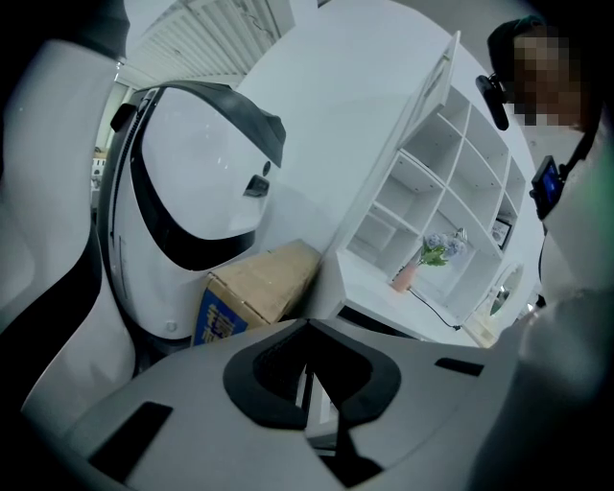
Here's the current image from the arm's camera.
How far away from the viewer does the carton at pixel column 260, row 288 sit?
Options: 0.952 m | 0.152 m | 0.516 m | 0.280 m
0.280 m
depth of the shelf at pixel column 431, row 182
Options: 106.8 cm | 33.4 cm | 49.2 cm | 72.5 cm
49.2 cm
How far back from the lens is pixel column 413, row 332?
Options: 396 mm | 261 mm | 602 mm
261 mm
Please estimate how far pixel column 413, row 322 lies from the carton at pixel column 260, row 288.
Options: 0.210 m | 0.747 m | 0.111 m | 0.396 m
0.396 m
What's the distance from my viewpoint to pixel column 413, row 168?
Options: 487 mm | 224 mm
487 mm
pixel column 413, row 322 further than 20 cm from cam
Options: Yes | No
Yes
